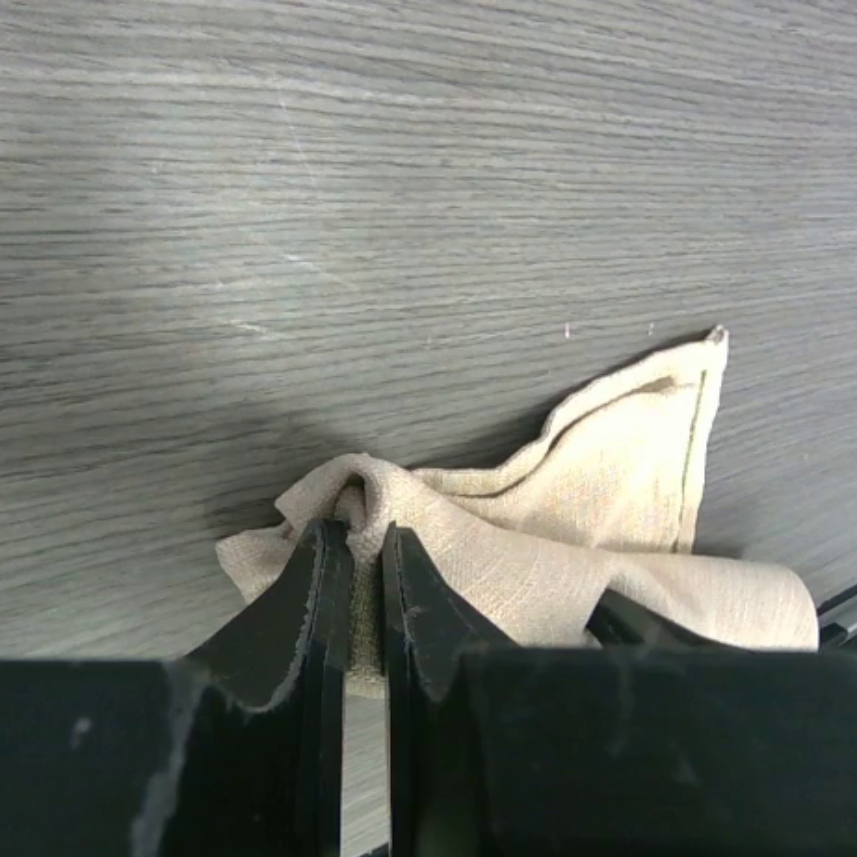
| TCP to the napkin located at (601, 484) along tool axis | 4.7 cm |
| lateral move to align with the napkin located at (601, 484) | right 6.9 cm |
